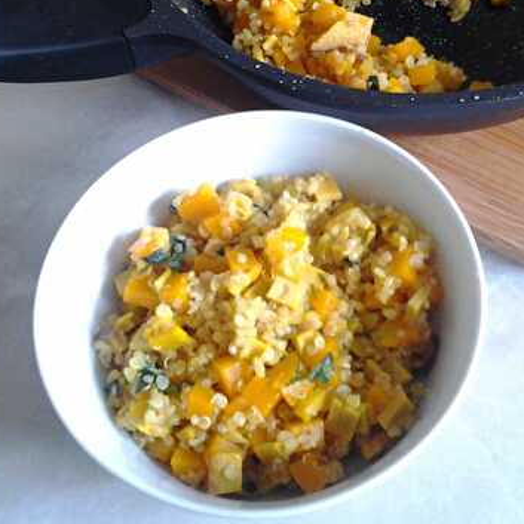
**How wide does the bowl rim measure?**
14.2 cm

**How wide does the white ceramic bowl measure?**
16.2 cm

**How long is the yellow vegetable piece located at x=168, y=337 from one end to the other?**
1.7 cm

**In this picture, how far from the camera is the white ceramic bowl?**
51.0 cm

